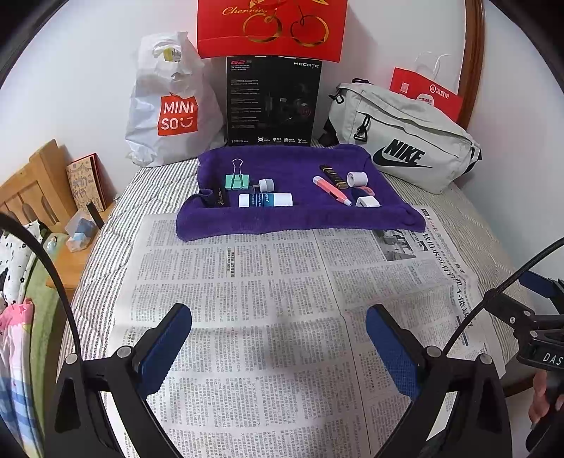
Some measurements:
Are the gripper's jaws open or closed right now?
Open
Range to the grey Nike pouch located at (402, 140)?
Along the camera's viewing axis, the grey Nike pouch located at (402, 140) is 38.5 cm out.
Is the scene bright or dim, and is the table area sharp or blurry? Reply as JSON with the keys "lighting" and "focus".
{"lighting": "bright", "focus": "sharp"}
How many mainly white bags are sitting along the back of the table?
Two
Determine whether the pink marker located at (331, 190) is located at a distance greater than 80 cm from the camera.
no
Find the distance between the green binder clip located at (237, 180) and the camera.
The distance from the camera to the green binder clip located at (237, 180) is 36.2 cm.
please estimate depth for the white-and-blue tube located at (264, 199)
Along the camera's viewing axis, the white-and-blue tube located at (264, 199) is 29.6 cm out.
